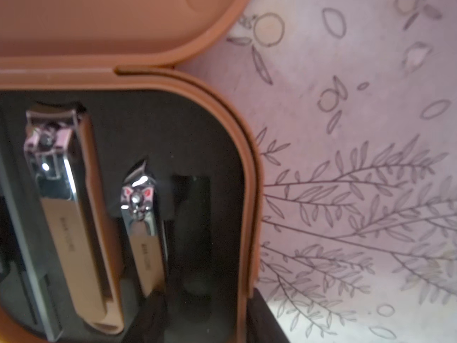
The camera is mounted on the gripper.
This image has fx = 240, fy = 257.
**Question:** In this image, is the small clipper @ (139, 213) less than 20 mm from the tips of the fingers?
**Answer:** No.

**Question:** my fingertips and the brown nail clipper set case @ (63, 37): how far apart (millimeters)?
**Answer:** 100 mm.

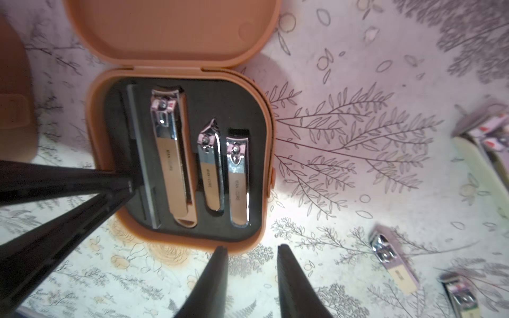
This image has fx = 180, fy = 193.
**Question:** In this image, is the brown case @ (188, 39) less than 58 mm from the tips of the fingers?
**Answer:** No.

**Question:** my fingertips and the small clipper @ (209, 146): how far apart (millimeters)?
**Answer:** 61 mm.

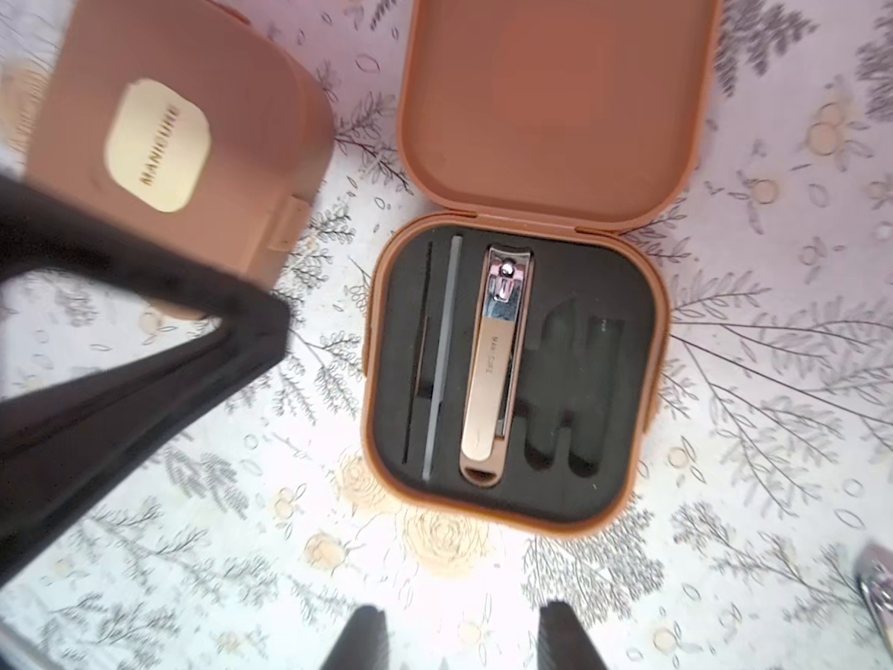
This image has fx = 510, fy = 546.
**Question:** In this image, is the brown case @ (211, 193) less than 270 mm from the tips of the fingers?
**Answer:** Yes.

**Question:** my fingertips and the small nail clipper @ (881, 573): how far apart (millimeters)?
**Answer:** 184 mm.

